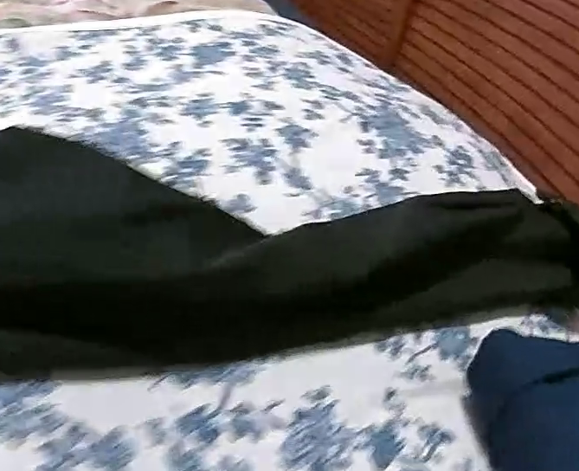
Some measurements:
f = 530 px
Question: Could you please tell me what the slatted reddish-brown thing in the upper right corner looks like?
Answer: It looks like a wooden panel with grooves or slats, possibly part of a bed frame or furniture.

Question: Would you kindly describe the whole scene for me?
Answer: A long, dark piece of fabric lies stretched across a white surface covered in a blue floral pattern. A navy blue cloth item sits at the lower right, and reddish-brown slatted wood is visible at the upper right.

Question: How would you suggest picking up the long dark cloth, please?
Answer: Pinch an edge gently and lift slowly.

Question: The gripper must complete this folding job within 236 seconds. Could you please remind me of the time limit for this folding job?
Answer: 236 seconds.

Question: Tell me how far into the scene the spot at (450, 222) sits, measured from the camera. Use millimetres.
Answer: It's 315 millimetres away.

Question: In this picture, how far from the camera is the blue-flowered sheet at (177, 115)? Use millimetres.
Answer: Maybe 401 millimetres.

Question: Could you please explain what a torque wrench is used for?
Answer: It is used to tighten bolts or nuts to a specific torque.

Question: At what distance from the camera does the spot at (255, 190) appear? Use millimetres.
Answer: About 336 millimetres.

